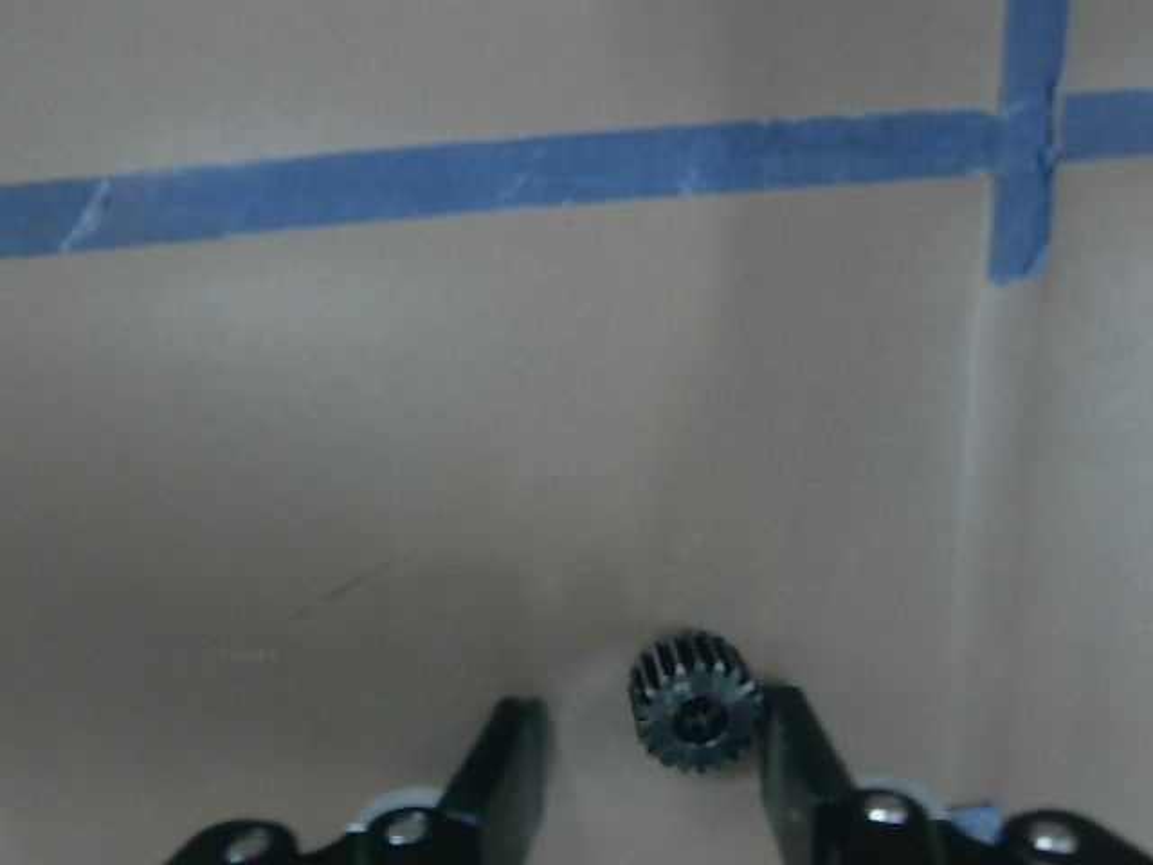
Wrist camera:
[request] What's the camera's distance to the small dark bearing gear?
[reply] It's 14.1 centimetres away.
[request] Check whether the width of the small dark bearing gear is under 1 centimetre.
[reply] no
